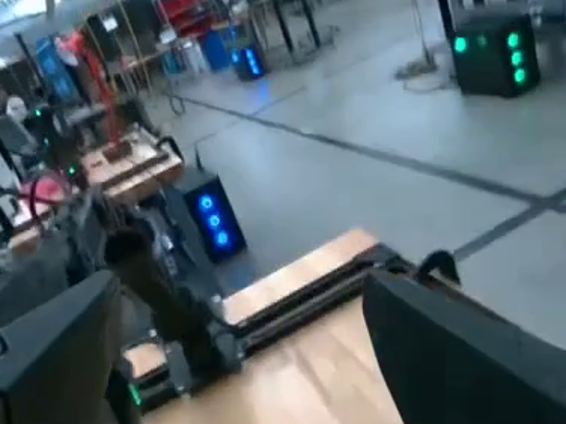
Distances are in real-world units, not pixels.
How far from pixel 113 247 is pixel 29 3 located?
201.95 inches

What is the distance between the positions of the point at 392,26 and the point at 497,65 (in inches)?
101.90

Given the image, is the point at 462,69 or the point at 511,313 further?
the point at 462,69

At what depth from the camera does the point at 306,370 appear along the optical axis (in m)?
0.753

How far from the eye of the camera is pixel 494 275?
2.127 m

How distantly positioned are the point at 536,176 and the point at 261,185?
175.4cm

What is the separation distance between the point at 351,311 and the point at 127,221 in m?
0.465

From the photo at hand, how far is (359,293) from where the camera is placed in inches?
34.27

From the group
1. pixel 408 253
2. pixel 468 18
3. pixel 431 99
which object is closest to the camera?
pixel 408 253

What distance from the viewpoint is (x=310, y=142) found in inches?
162.31

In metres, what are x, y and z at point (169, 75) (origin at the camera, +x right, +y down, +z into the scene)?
(-1.323, -1.585, 5.538)

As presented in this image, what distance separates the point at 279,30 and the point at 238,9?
1.865 ft

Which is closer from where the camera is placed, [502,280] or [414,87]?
[502,280]

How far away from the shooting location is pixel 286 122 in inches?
189.37

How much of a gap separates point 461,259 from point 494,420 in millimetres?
2334

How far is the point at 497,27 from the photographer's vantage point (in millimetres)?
3430

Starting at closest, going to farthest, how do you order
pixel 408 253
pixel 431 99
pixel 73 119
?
1. pixel 408 253
2. pixel 73 119
3. pixel 431 99

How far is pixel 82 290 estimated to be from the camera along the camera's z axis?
8.8 centimetres

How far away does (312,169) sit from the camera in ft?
11.948

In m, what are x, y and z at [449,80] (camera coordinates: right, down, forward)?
(1.328, -1.075, 4.235)

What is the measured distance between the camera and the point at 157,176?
1.966 metres

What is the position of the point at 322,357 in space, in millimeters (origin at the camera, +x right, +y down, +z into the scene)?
(58, 222, 767)

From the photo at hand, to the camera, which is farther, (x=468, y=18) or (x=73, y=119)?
(x=468, y=18)
